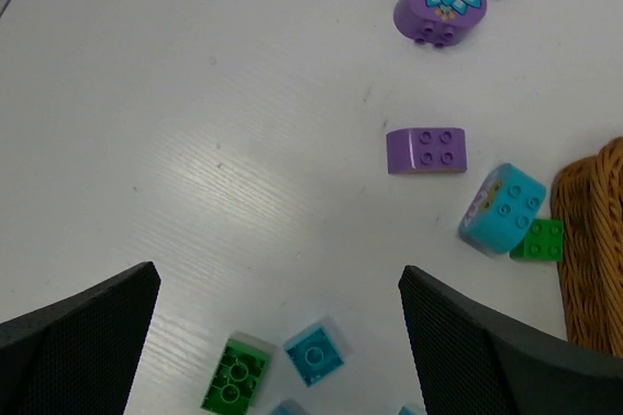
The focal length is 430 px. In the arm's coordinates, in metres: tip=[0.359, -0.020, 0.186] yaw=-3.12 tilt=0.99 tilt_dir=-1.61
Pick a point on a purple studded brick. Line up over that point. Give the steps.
Purple studded brick: at (419, 20)
Spot straight below the gripper: (267, 268)
Gap right in the picture ~ 0.110 m
Gap up in the picture ~ 0.185 m
Picture right, in the arm's axes = (cos(yaw), sin(yaw)) = (cos(-3.12), sin(-3.12)) = (-1.000, -0.022)
Picture up, in the arm's axes = (-sin(yaw), cos(yaw)) = (0.022, -1.000)
Move = gap right * picture right + gap up * picture up = 0.110 * (-1.000, -0.022) + 0.185 * (0.022, -1.000) = (-0.106, -0.187) m
New position = tip + move = (0.359, -0.020) + (-0.106, -0.187) = (0.253, -0.207) m
Distance to move = sqrt((-0.106)**2 + (-0.187)**2) = 0.215 m
Lined up to begin with (within 0.02 m)? 0.215 >= 0.02, so no
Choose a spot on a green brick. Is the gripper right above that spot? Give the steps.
Green brick: at (243, 365)
Spot straight below the gripper: (267, 268)
Gap right in the picture ~ -0.016 m
Gap up in the picture ~ -0.067 m
Picture right, in the arm's axes = (cos(yaw), sin(yaw)) = (cos(-3.12), sin(-3.12)) = (-1.000, -0.022)
Picture up, in the arm's axes = (-sin(yaw), cos(yaw)) = (0.022, -1.000)
Move = gap right * picture right + gap up * picture up = -0.016 * (-1.000, -0.022) + (-0.067) * (0.022, -1.000) = (0.015, 0.067) m
New position = tip + move = (0.359, -0.020) + (0.015, 0.067) = (0.374, 0.047) m
Distance to move = sqrt(0.015**2 + 0.067**2) = 0.069 m
Lined up (within 0.02 m)? 0.069 >= 0.02, so no
